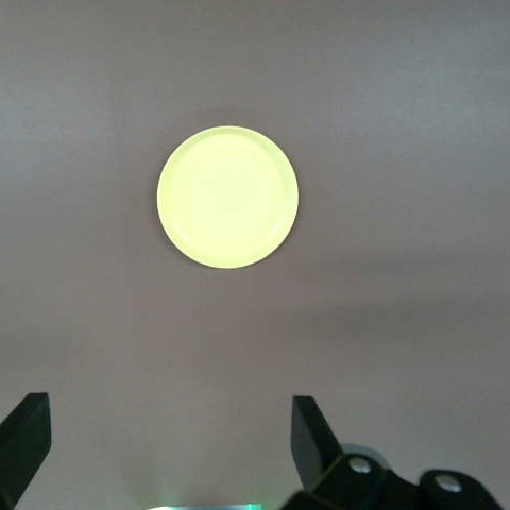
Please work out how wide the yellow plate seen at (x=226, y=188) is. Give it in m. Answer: roughly 0.184 metres
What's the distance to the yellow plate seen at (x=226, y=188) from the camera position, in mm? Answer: Depth: 543 millimetres.
